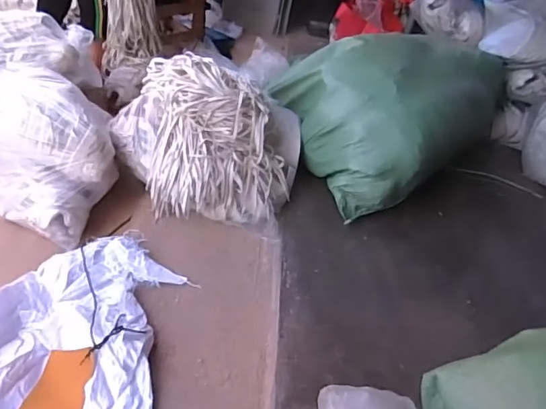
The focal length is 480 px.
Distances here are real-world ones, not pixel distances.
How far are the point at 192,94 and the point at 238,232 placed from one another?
40.7 centimetres

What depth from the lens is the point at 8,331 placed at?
1003mm

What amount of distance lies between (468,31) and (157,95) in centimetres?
150.5

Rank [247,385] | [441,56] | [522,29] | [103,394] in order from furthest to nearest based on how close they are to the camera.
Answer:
[522,29] > [441,56] > [247,385] > [103,394]

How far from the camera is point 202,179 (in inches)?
51.25

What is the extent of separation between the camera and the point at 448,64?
5.240 ft

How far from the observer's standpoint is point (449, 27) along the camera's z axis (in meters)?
2.196

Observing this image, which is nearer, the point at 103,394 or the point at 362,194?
the point at 103,394

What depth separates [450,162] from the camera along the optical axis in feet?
5.507

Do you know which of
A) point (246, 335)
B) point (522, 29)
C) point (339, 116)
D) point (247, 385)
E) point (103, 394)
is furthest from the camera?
point (522, 29)

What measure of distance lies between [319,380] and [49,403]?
1.768 feet

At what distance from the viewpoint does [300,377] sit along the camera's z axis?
105.0 cm

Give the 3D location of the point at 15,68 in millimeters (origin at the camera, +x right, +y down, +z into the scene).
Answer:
(-789, -414, 1476)

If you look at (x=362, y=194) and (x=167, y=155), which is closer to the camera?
(x=167, y=155)

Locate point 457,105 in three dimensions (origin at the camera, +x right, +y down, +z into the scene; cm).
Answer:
(59.3, -31.8, 154.9)

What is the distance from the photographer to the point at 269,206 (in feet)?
4.591

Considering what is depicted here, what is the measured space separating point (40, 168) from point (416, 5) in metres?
1.884

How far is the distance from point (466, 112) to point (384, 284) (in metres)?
0.656

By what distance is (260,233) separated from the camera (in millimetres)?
1390

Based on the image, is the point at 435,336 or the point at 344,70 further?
the point at 344,70

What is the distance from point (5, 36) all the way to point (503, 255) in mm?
1730

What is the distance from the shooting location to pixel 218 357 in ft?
3.478

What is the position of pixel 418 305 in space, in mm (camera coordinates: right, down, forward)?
(405, 279, 1341)
